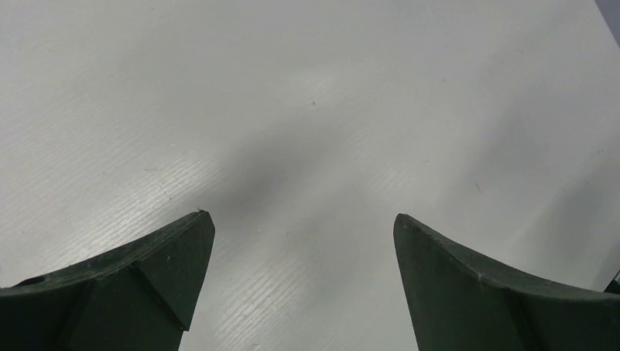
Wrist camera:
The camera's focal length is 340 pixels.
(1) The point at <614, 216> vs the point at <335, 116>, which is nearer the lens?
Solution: point at <335, 116>
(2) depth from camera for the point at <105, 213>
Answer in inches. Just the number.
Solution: 9.6
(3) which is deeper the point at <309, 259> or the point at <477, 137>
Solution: point at <477, 137>
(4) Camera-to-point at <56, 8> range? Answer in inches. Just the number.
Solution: 9.6
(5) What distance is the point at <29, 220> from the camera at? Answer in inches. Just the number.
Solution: 9.0
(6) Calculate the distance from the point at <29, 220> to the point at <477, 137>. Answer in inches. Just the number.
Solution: 15.6
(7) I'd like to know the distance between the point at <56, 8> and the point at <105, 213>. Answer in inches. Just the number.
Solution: 6.0
